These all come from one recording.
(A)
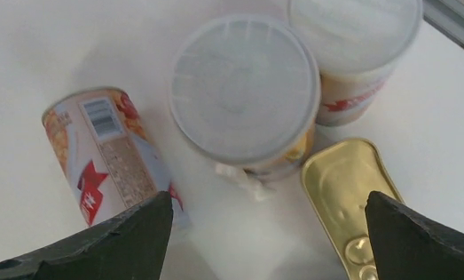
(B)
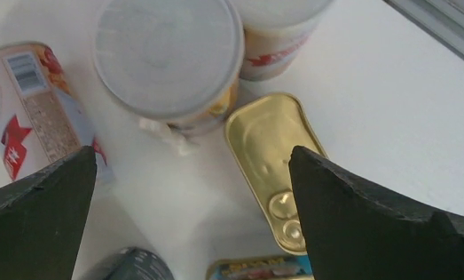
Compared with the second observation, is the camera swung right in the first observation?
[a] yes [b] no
b

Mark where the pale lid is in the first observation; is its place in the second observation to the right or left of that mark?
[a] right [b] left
b

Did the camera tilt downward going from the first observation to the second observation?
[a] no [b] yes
b

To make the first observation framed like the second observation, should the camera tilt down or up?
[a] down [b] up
a

